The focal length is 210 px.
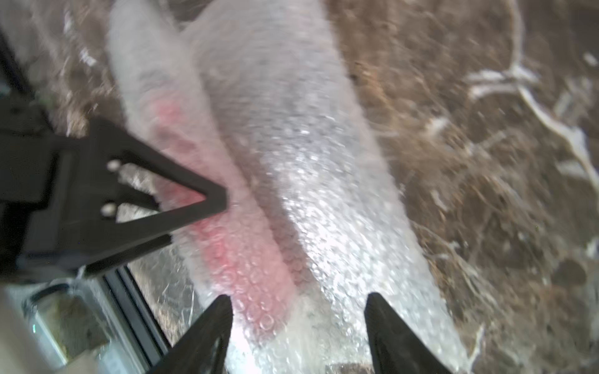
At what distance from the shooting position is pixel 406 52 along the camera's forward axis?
0.458 ft

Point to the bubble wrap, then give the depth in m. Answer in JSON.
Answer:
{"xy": [308, 162], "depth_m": 0.169}

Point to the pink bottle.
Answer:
(239, 253)

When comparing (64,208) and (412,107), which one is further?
(412,107)

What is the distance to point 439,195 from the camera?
5.62 inches

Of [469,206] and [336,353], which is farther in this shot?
[336,353]

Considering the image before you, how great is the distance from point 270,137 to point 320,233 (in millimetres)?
86

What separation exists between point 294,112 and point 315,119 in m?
0.019

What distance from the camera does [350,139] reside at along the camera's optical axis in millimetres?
157

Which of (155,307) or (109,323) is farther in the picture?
(109,323)

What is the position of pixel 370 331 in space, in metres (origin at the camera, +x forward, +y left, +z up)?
(0.091, -0.031, -0.059)

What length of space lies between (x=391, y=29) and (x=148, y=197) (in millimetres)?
216

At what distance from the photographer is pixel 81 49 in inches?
9.41

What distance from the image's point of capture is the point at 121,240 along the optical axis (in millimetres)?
98

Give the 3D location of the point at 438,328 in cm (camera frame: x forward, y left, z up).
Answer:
(15.3, -10.2, -9.7)

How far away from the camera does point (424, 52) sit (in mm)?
136

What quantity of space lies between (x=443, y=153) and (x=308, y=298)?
149mm

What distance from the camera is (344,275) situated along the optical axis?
0.558 feet

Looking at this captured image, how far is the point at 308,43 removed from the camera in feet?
0.520
